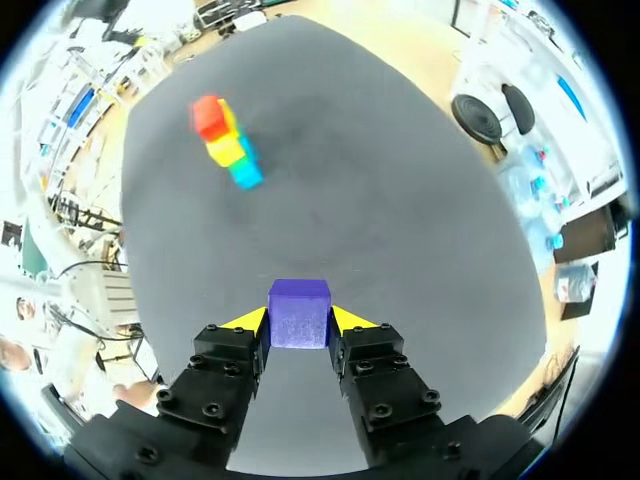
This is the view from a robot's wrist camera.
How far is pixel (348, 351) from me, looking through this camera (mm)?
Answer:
68 millimetres
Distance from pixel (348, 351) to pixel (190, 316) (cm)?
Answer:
29.6 centimetres
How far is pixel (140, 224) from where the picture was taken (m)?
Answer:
0.330 metres
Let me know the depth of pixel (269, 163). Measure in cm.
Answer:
30.0 centimetres
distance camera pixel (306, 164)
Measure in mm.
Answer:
289 millimetres
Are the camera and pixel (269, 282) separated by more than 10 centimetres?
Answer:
Yes
